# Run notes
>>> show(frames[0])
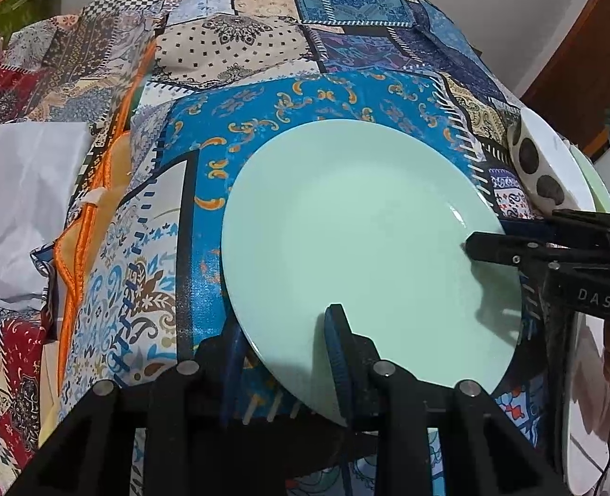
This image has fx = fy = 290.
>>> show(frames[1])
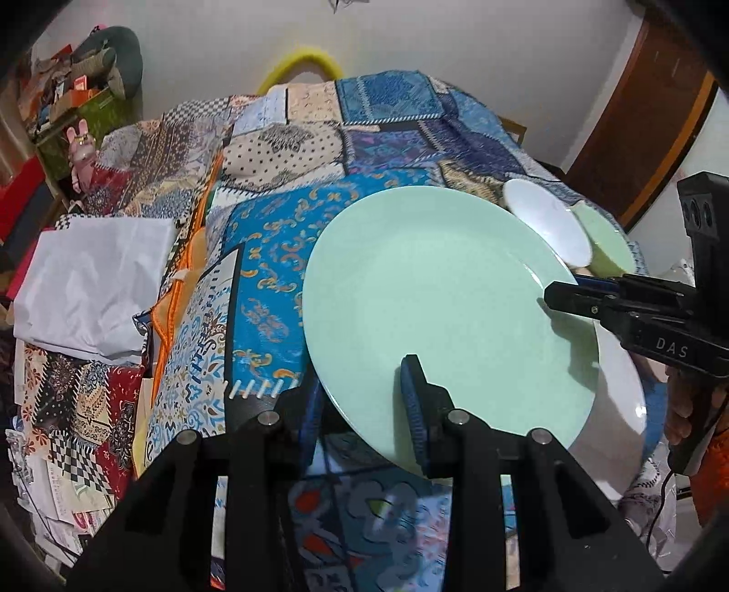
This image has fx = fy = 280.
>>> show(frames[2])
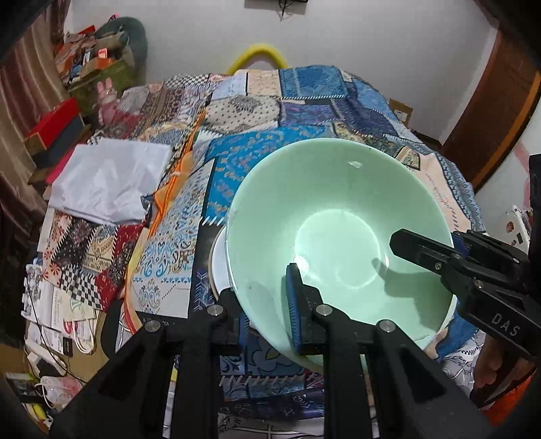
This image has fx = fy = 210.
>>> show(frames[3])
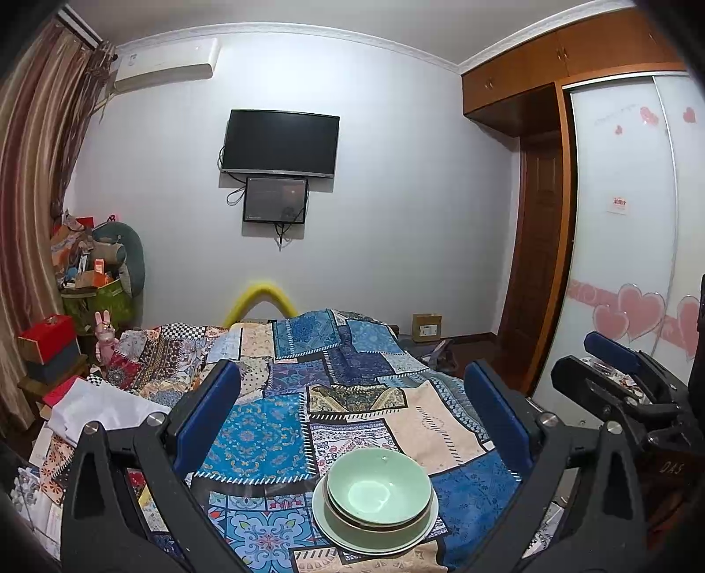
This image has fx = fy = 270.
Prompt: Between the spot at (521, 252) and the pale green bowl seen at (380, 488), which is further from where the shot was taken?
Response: The spot at (521, 252)

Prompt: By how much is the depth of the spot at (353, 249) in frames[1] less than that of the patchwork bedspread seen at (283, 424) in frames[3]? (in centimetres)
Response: 38.1 centimeters

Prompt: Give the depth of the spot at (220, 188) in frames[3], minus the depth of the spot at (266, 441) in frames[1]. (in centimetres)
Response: 147.2 centimeters

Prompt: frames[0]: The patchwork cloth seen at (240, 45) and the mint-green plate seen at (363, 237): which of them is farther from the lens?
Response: The patchwork cloth

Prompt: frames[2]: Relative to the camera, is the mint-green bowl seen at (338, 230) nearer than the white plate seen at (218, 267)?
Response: Yes

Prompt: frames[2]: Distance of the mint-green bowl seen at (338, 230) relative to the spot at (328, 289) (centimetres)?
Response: 4.5 centimeters

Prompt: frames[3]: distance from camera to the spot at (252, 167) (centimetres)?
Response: 149.9 centimeters

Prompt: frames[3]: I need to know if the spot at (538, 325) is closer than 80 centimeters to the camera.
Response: No

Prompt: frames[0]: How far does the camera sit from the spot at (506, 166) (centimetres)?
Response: 22.1 centimeters

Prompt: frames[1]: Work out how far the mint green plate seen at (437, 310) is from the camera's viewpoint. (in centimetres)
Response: 14.7 centimeters

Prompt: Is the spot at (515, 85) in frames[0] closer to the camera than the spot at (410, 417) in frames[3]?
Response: No

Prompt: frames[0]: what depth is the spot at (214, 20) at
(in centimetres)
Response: 31.5 centimeters

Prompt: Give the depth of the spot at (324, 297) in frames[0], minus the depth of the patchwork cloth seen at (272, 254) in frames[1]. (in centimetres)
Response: -10.8 centimeters

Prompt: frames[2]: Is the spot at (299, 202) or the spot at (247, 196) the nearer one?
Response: The spot at (247, 196)

